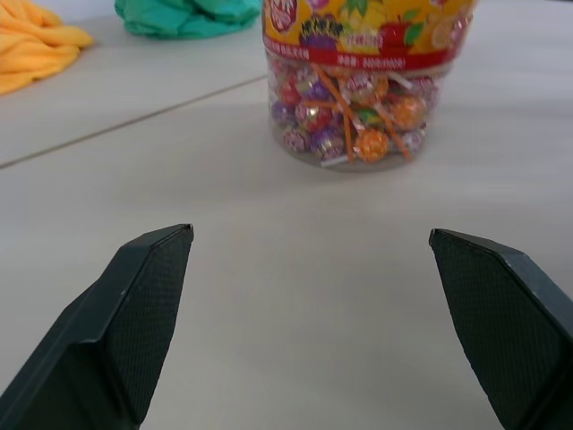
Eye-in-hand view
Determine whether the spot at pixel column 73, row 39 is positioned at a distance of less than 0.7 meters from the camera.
Yes
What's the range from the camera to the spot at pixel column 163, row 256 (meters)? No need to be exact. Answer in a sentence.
In camera coordinates, the spot at pixel column 163, row 256 has a depth of 0.08 meters.
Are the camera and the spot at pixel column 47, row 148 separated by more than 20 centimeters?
Yes
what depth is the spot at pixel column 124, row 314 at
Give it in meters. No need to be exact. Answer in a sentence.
Seen from the camera, the spot at pixel column 124, row 314 lies at a depth of 0.06 meters.
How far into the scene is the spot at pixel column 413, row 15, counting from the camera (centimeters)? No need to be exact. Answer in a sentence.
In camera coordinates, the spot at pixel column 413, row 15 has a depth of 18 centimeters.
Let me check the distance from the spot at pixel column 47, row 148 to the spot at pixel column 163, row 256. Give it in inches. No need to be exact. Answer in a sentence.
The distance from the spot at pixel column 47, row 148 to the spot at pixel column 163, row 256 is 10 inches.
